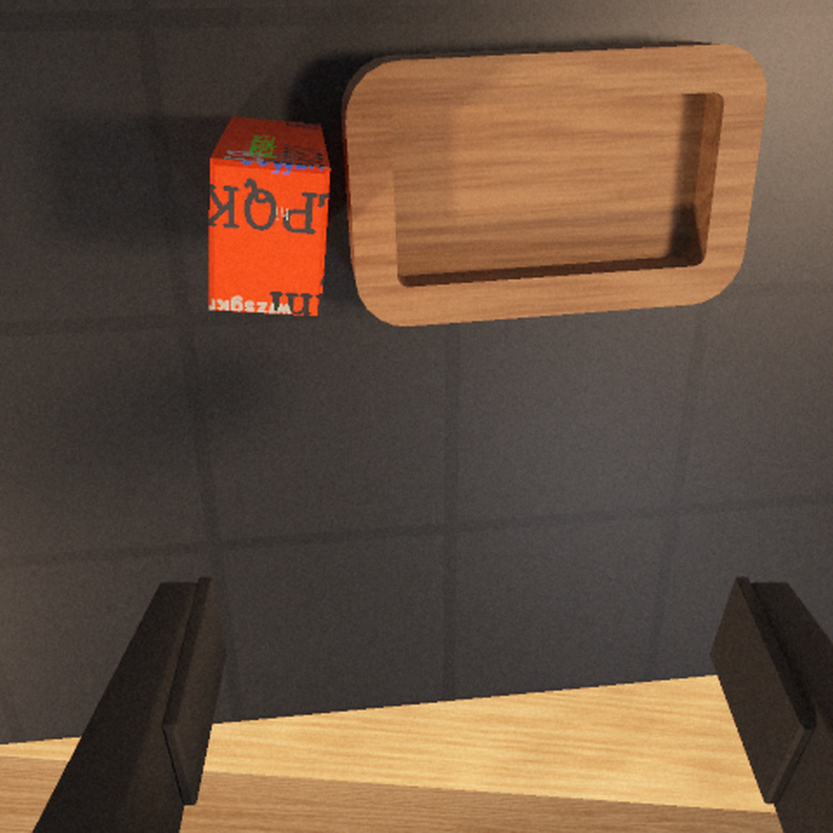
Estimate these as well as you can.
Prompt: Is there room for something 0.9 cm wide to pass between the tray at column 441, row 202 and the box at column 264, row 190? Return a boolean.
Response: False

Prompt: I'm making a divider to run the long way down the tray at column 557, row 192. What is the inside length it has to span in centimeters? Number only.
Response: 6.4

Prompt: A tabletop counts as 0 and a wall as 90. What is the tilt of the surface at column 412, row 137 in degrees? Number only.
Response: 0

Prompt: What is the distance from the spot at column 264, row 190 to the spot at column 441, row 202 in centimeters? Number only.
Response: 5.6

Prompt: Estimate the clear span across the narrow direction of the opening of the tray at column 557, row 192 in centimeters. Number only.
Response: 3.4

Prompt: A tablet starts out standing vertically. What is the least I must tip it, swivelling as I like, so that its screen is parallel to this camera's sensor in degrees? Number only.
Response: 63

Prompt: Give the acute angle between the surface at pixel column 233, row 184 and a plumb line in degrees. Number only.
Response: 90

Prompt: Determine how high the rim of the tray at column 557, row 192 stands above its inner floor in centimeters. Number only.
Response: 0.8

